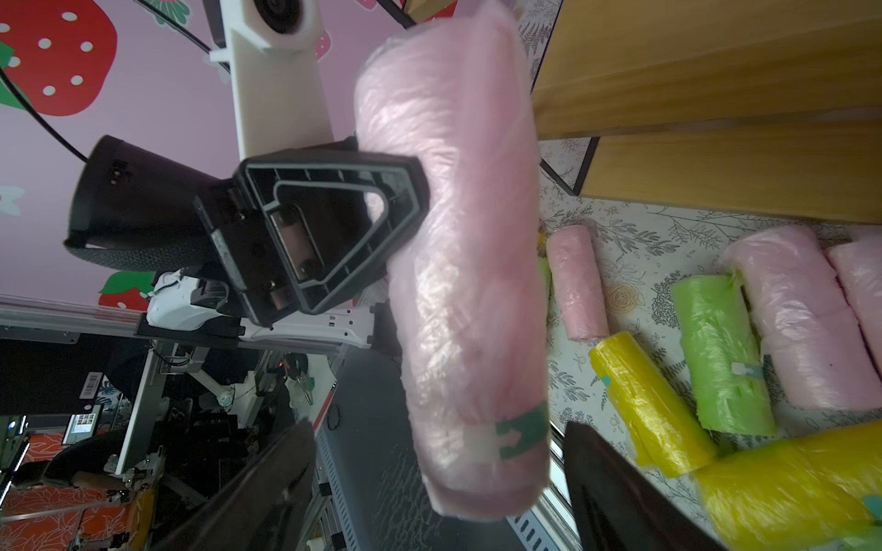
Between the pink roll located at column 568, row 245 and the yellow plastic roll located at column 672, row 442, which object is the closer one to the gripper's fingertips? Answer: the yellow plastic roll
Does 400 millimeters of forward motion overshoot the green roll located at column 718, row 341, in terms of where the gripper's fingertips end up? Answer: yes
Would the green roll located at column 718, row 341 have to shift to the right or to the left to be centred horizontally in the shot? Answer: left
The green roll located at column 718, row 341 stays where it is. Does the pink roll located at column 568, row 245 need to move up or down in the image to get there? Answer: down
